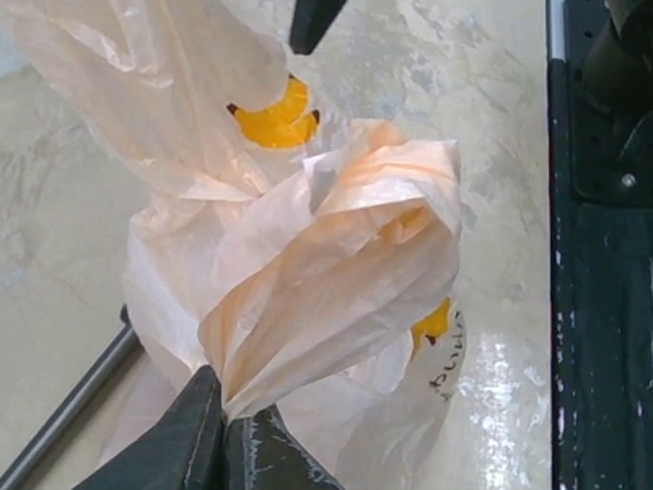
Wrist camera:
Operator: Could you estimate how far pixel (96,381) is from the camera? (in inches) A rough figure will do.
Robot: I'd say 16 in.
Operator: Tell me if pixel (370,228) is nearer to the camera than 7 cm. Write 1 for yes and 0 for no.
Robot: 0
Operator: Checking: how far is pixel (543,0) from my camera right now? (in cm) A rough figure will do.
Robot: Roughly 60 cm from the viewpoint.
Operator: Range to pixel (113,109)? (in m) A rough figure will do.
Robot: Somewhere near 0.21 m.
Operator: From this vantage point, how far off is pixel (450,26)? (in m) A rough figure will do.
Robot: Close to 0.58 m.
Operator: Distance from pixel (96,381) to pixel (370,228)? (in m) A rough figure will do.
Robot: 0.34 m
